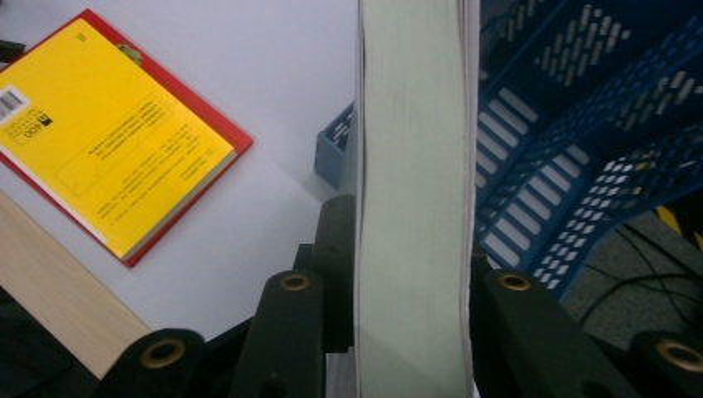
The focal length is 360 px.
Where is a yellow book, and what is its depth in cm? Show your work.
Pixel: (106, 140)
Edges: (22, 58), (190, 203)
Apparent size = √((190 − 22)² + (203 − 58)²) = 222 px
Real size ≈ 22.1 cm
Depth = focal length × real size / apparent size = 360 × 22.1 / 222 = 35.8 cm
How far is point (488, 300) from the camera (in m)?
0.07
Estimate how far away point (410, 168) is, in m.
0.07
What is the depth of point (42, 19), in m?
0.40
